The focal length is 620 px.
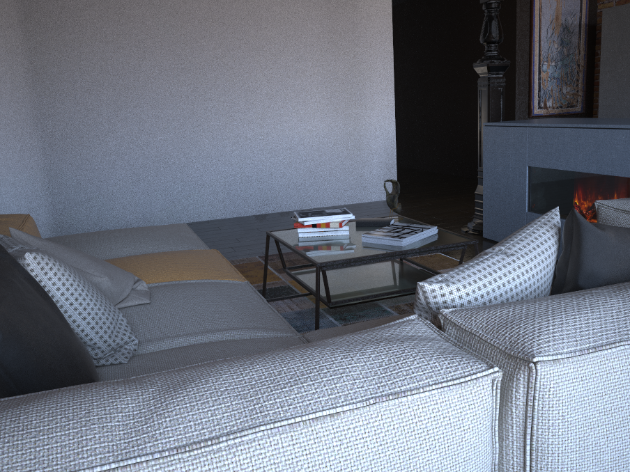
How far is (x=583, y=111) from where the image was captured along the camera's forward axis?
716 centimetres

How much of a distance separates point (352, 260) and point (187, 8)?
3930 millimetres

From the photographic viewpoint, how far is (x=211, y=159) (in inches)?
231

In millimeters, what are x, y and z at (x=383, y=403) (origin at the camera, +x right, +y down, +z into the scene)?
(92, 225, 826)

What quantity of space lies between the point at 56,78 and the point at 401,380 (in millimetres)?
5234

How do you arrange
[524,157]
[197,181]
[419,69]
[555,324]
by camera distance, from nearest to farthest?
[555,324] → [524,157] → [197,181] → [419,69]

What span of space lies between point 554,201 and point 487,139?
758mm

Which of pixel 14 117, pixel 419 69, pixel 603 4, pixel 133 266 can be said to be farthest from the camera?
pixel 419 69

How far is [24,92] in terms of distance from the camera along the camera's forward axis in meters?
5.24

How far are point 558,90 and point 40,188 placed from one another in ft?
18.1

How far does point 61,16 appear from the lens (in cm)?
523

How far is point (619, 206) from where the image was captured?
2.07 m

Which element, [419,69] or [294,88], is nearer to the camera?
[294,88]

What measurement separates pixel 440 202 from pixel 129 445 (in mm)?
5696

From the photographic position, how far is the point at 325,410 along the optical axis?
808mm

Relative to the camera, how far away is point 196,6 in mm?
5575

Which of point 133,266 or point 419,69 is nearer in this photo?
point 133,266

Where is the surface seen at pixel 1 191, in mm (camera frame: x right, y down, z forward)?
(-2656, -375, 5314)

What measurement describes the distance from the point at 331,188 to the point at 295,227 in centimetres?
337

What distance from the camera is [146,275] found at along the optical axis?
2.43m

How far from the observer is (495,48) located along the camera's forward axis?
14.7 feet

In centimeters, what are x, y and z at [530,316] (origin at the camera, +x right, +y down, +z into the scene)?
(36, 13, 101)

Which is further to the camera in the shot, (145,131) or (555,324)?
(145,131)
